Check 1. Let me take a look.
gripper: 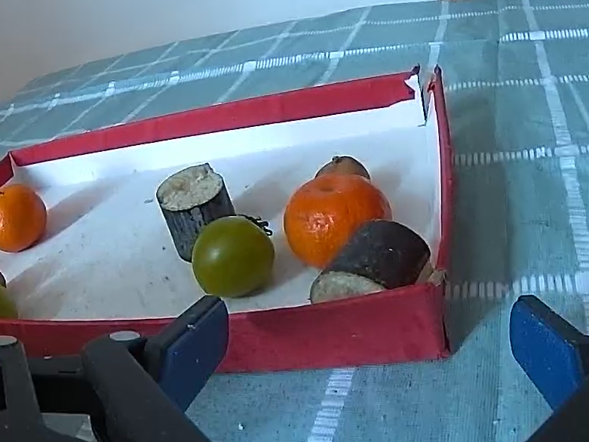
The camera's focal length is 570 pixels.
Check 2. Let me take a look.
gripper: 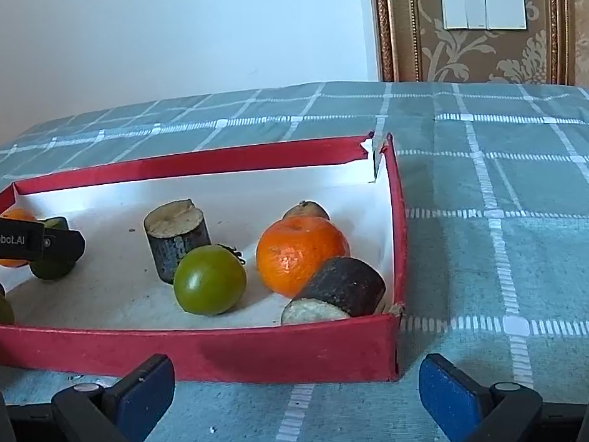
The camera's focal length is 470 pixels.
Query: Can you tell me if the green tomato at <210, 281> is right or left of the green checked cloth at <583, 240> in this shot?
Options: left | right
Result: left
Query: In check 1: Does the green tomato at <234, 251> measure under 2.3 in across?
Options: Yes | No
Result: Yes
